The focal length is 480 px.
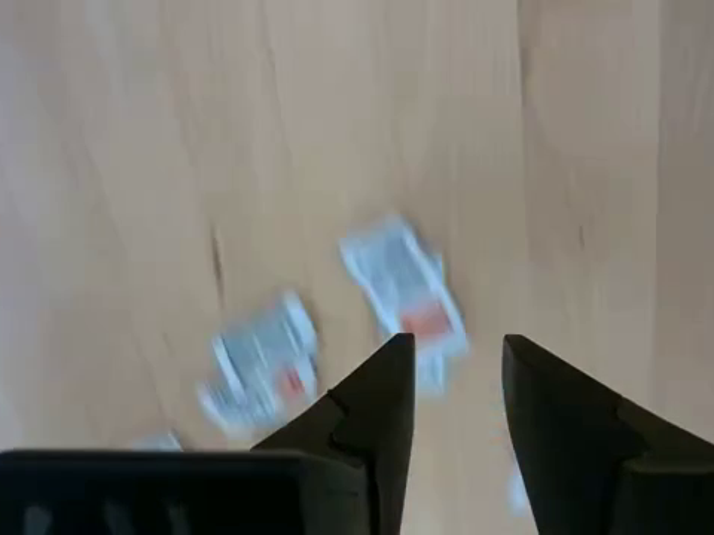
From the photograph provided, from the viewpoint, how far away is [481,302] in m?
0.191

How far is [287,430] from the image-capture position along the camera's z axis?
0.220 ft

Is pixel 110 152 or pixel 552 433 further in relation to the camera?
pixel 110 152

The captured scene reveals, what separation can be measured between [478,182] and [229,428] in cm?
16.4

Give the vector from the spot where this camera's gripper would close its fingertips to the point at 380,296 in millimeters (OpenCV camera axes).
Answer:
(-10, -8, 90)

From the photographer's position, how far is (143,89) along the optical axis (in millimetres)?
205

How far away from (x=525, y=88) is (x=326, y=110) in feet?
0.245

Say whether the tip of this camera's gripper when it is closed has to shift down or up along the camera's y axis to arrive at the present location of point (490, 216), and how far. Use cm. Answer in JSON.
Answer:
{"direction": "up", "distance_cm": 4.0}

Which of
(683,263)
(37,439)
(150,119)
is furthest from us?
(37,439)

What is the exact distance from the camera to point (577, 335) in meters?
0.186

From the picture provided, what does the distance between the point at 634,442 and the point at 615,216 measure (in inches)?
5.30

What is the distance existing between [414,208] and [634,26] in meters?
0.098

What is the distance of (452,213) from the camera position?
0.602ft

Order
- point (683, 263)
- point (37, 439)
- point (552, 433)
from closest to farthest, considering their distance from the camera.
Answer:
point (552, 433) → point (683, 263) → point (37, 439)

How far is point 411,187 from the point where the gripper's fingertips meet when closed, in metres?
0.093

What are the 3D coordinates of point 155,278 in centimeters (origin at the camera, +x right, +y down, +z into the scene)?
(-9.0, 0.5, 22.4)

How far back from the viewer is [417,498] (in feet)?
0.735

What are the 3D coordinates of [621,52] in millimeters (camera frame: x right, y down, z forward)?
(91, -74, 158)

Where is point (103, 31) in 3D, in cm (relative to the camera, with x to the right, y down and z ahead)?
(-10.1, -9.5, 20.2)

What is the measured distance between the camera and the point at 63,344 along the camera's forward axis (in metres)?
0.244

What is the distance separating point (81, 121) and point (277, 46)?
93 mm

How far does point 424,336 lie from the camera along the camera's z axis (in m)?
0.201

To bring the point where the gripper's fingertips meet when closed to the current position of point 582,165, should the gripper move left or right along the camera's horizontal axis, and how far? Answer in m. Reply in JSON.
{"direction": "right", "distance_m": 0.062}

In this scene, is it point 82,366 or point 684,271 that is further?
point 82,366

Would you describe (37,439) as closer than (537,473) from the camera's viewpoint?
No

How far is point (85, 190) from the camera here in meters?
0.220
